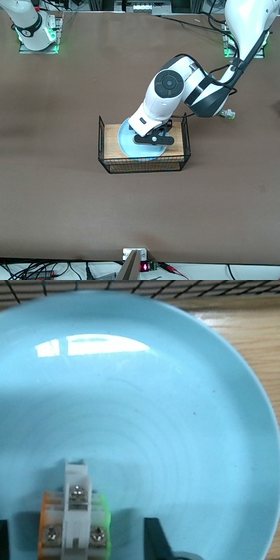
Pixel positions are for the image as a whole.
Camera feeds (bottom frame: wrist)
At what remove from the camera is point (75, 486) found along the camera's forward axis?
0.136 meters

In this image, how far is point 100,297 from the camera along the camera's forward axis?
0.136 meters

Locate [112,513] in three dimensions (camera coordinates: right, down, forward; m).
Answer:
(-0.015, 0.048, 0.166)

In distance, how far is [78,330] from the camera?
0.146 metres

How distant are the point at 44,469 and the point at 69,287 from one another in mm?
85

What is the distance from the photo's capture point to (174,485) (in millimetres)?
173

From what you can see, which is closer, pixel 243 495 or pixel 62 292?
pixel 62 292

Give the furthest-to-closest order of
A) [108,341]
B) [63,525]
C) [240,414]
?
[240,414] > [108,341] > [63,525]

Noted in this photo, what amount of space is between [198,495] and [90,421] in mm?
71

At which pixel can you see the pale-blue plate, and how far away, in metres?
[78, 392], 0.151 metres

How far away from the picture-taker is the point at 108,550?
5.31 inches

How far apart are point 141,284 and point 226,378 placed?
0.063 metres

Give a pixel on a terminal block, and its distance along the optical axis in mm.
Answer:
[73,541], 129 mm

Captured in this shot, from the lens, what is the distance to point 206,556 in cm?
18.2

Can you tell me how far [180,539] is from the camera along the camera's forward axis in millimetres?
178

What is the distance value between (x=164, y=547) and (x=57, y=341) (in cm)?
10.0

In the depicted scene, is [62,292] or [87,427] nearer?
[62,292]

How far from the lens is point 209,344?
156mm

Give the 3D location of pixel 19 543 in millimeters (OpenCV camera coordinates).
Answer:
(-60, 62, 155)
